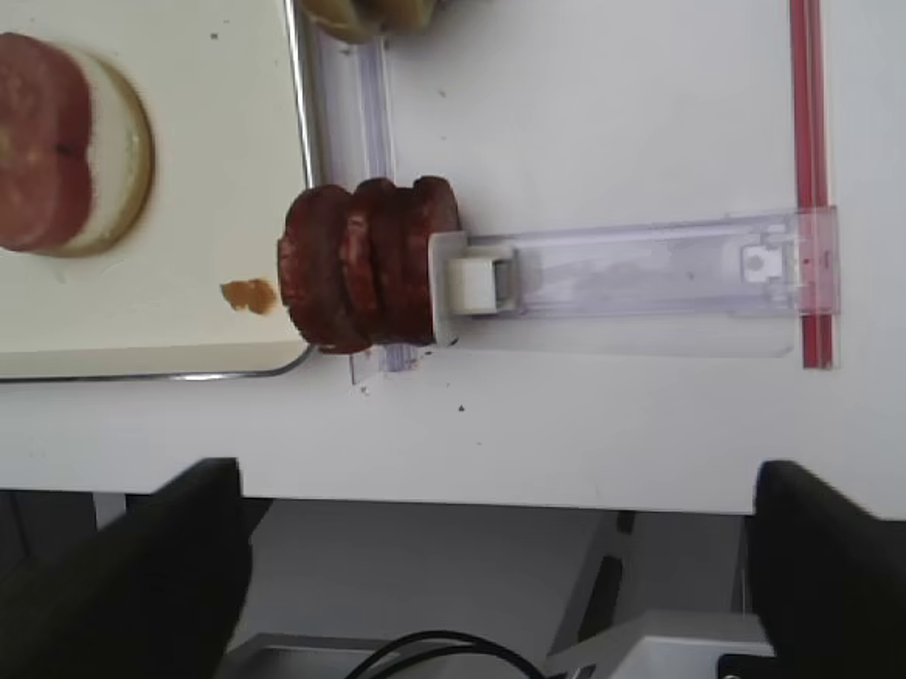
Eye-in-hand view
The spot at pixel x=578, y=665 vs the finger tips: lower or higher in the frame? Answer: lower
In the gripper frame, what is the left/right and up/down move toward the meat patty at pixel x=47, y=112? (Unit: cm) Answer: 18.5 cm left, 3.4 cm up
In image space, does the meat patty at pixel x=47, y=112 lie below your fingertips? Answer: no
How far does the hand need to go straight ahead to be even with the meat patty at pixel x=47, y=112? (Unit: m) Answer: 0.225 m
